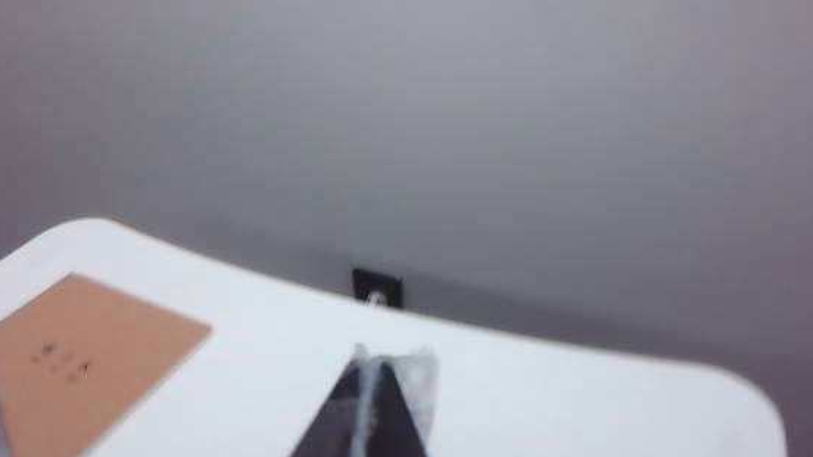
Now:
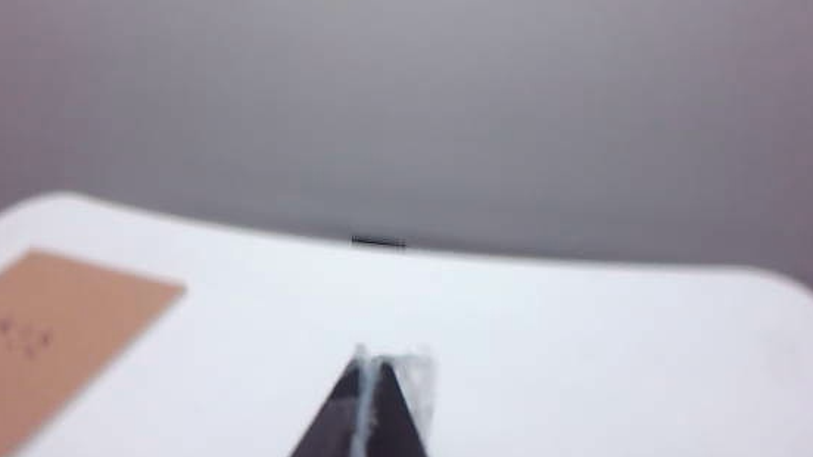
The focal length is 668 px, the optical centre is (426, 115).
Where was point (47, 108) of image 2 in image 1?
[76, 116]
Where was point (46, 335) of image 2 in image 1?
[87, 363]
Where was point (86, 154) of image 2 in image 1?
[108, 162]
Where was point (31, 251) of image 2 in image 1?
[71, 277]
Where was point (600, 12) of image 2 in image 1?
[605, 97]
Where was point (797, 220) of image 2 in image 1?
[767, 305]
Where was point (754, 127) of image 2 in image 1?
[736, 217]
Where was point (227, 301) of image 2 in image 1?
[248, 346]
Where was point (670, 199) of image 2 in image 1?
[653, 272]
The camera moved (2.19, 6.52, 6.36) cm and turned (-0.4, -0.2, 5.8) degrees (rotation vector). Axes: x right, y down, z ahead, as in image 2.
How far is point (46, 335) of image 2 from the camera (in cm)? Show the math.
In image 1: (87, 363)
Lens distortion: small
Corrected for the turn = (87, 363) rotated by (0.4, 0.2, -5.8) degrees = (117, 390)
Parallax in x = 117 - 46 = 71 px
Pixels from centre = 117 - 426 = -309 px
Depth = (focal length · move right - pixels from centre · move ahead) / parallax = (668 · 2.19 - (-309) · 6.36) / 71 = (1462.92 - (-1965.24)) / 71 = 3428.16 / 71 = 48.3 cm
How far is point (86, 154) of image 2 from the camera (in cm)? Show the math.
In image 1: (108, 162)
Lens distortion: small
Corrected for the turn = (108, 162) rotated by (0.4, 0.2, -5.8) degrees = (117, 189)
Parallax in y = 189 - 154 = 35 px
Pixels from centre = 189 - 115 = 74 px
Depth = (focal length · move down - pixels from centre · move ahead) / parallax = (668 · 6.52 - 74 · 6.36) / 35 = (4355.36 - 470.64) / 35 = 3884.72 / 35 = 111.0 cm
